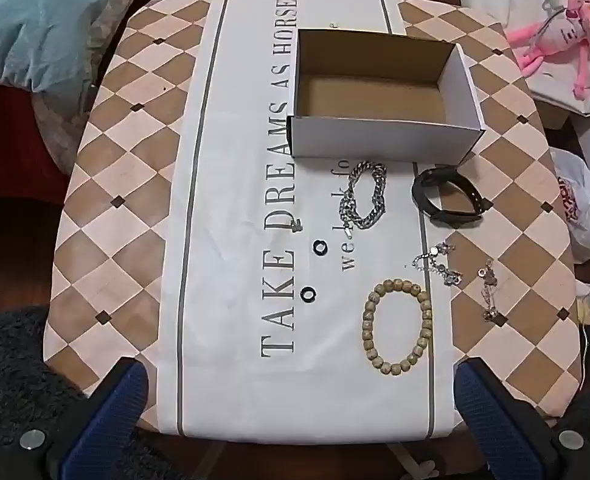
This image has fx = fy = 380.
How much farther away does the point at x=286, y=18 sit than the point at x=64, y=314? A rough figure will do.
12 cm
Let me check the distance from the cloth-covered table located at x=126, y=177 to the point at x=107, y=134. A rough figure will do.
7 cm
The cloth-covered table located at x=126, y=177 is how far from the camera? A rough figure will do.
36 cm
